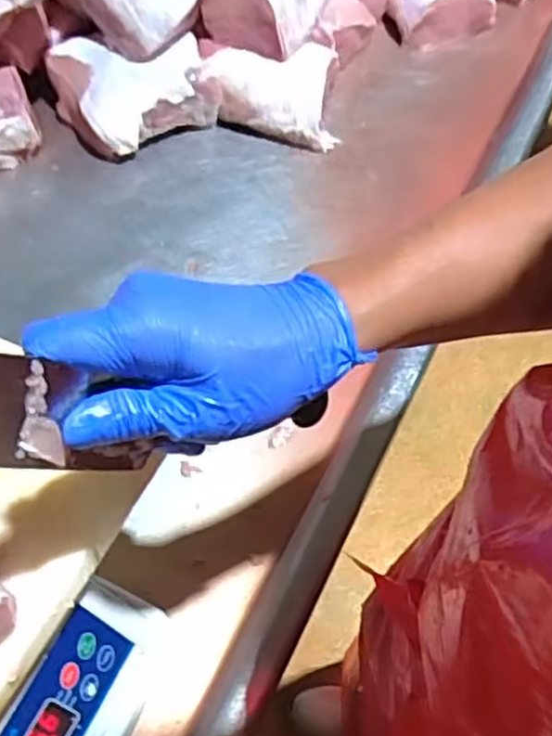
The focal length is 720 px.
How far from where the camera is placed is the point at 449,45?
1015 millimetres

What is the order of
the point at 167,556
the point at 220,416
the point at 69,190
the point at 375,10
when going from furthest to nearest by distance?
the point at 375,10 > the point at 69,190 > the point at 167,556 > the point at 220,416

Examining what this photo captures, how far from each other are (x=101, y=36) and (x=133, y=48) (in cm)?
5.4

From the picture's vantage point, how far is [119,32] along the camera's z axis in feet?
2.876

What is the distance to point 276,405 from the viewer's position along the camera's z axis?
1.066ft

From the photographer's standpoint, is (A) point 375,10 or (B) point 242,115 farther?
(A) point 375,10

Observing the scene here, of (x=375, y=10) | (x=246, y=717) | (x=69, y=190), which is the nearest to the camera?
(x=246, y=717)

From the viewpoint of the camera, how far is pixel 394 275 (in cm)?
34.5

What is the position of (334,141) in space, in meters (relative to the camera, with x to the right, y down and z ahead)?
(0.068, -0.233, 0.894)

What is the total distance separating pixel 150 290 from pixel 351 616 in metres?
1.248

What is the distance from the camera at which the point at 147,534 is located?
596 mm

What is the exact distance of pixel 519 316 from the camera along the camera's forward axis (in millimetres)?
390

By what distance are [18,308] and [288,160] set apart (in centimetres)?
34.0

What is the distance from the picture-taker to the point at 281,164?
881 mm

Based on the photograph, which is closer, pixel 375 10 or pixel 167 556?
pixel 167 556

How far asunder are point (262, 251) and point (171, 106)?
0.194 metres

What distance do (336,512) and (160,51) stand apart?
21.35 inches

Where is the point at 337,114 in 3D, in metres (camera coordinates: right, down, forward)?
(0.073, -0.269, 0.927)

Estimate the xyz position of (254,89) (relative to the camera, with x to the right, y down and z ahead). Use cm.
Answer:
(-2.0, -27.8, 87.8)

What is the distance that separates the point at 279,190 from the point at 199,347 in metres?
0.578

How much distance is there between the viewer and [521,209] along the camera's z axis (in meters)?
0.372

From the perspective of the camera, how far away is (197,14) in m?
0.890
